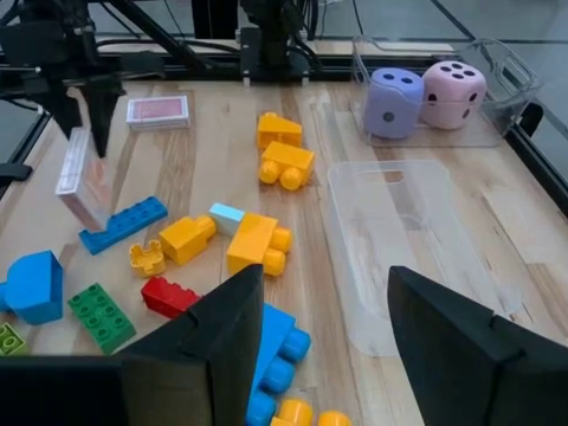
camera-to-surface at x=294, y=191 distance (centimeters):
51
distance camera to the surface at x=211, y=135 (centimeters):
59
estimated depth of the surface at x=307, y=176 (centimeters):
51
